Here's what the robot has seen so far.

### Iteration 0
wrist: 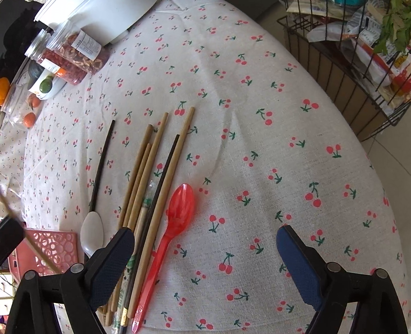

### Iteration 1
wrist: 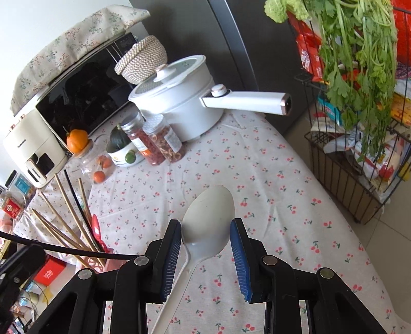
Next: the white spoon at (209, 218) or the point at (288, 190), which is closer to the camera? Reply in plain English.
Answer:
In the comparison between the white spoon at (209, 218) and the point at (288, 190), the closer to the camera is the white spoon at (209, 218).
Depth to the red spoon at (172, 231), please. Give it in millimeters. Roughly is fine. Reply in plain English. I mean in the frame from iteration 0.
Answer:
Measured from the camera, the red spoon at (172, 231) is 159 millimetres away.
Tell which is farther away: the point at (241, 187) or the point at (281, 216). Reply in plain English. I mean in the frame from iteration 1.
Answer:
Looking at the point at (241, 187) and the point at (281, 216), the one further back is the point at (241, 187).
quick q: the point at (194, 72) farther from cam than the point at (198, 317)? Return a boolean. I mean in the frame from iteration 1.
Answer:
true
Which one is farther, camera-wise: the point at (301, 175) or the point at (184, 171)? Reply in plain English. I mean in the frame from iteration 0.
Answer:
Depth comparison of the point at (301, 175) and the point at (184, 171): the farther is the point at (184, 171).
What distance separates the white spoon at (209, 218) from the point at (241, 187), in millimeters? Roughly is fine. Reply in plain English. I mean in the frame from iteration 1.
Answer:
The white spoon at (209, 218) and the point at (241, 187) are 249 millimetres apart.
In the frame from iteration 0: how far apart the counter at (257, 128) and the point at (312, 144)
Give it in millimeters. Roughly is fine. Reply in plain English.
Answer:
distance from the counter at (257, 128) to the point at (312, 144) is roughly 49 millimetres
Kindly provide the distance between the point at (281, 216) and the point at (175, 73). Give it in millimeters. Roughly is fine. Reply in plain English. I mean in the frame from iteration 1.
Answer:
The distance of the point at (281, 216) from the point at (175, 73) is about 413 millimetres.
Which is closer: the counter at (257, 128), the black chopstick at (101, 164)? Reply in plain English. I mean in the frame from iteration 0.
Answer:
From the camera's viewpoint, the closer of the counter at (257, 128) and the black chopstick at (101, 164) is the counter.
